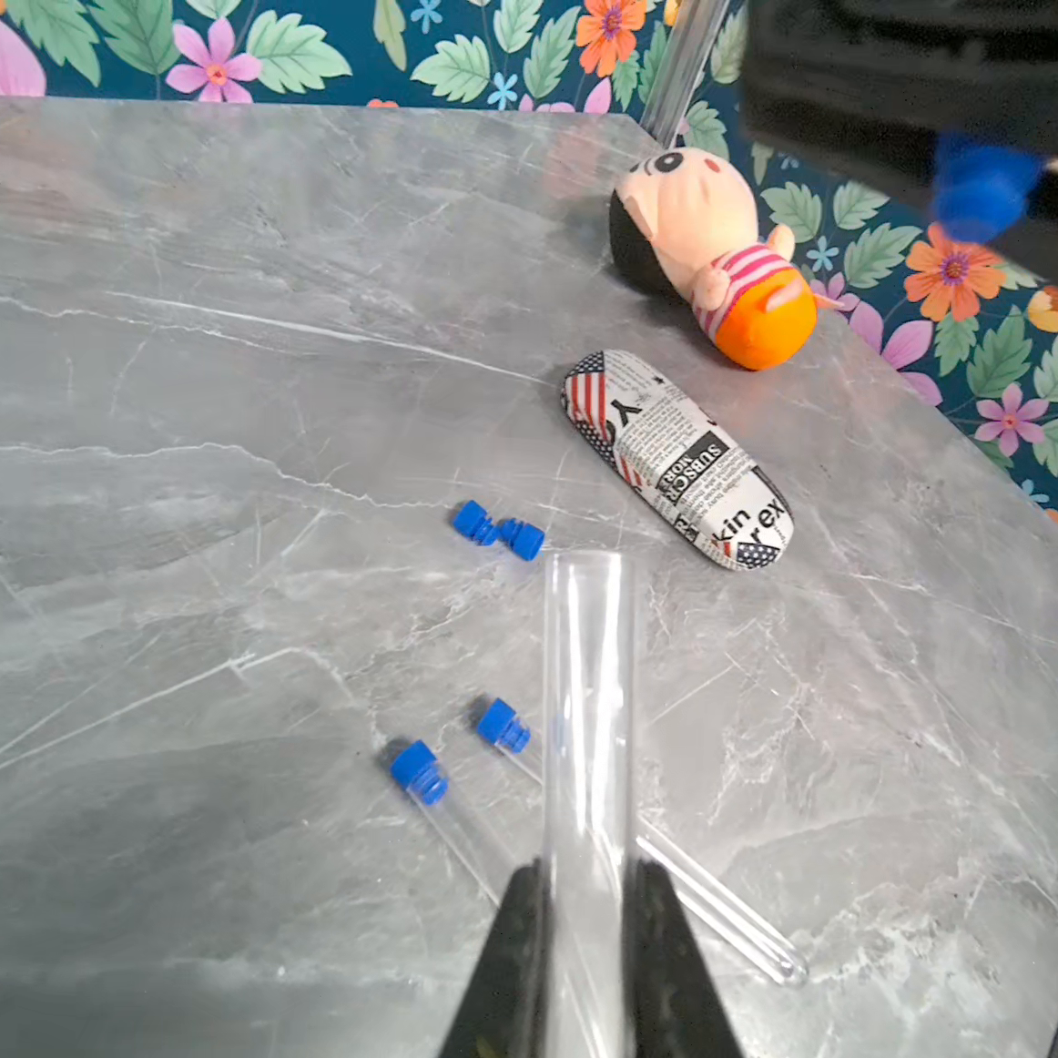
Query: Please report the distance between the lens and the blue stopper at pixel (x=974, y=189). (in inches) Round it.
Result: The blue stopper at pixel (x=974, y=189) sits 4 in from the camera.
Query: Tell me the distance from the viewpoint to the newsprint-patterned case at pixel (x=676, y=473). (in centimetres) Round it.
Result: Seen from the camera, the newsprint-patterned case at pixel (x=676, y=473) lies at a depth of 34 cm.
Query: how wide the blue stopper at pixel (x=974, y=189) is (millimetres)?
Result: Side to side, the width of the blue stopper at pixel (x=974, y=189) is about 14 mm.
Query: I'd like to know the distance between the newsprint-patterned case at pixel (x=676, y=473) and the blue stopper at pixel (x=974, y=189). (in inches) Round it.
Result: The segment joining the newsprint-patterned case at pixel (x=676, y=473) and the blue stopper at pixel (x=974, y=189) has a length of 10 in.
